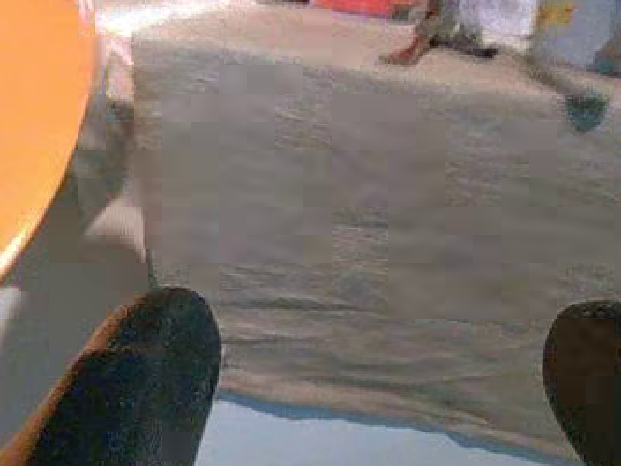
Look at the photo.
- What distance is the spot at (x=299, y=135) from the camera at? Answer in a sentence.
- The spot at (x=299, y=135) appears at a camera distance of 357mm.
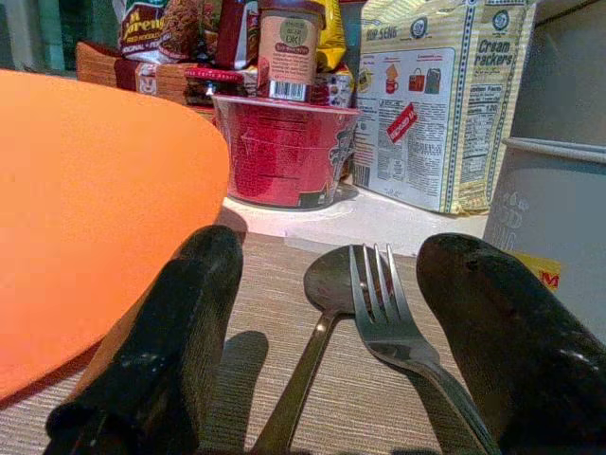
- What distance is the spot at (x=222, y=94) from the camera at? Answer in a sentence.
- The spot at (x=222, y=94) appears at a camera distance of 379mm.
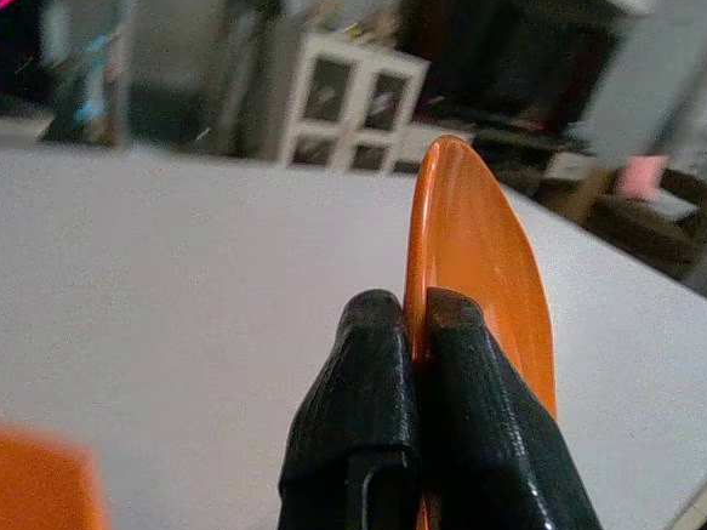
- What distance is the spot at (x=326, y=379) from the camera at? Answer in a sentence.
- The spot at (x=326, y=379) appears at a camera distance of 70mm.
